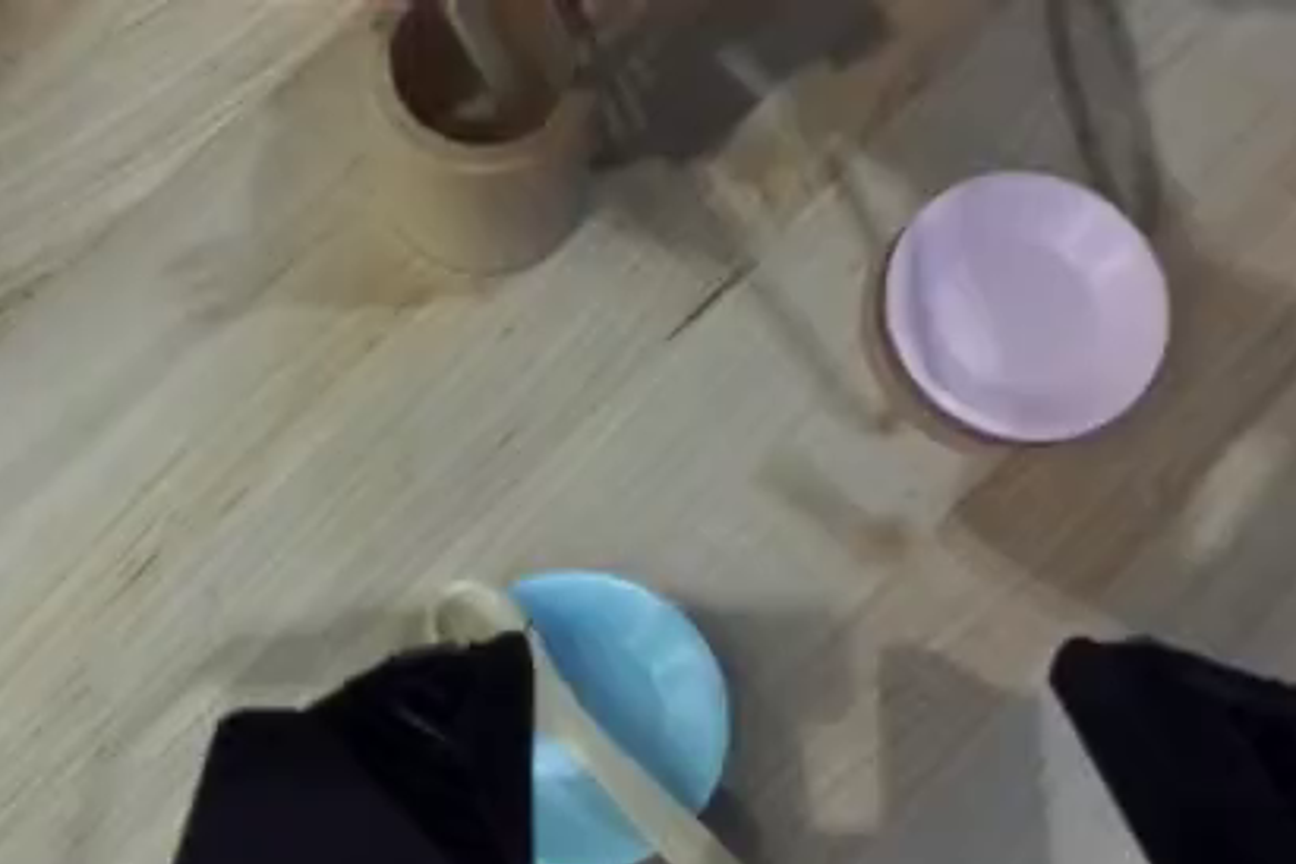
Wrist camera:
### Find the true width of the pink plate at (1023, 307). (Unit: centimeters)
8.0 cm

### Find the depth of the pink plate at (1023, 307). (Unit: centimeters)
32.9 cm

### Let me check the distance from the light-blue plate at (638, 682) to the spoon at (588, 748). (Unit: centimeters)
2.6 cm

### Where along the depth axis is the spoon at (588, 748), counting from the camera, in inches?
11.4 in

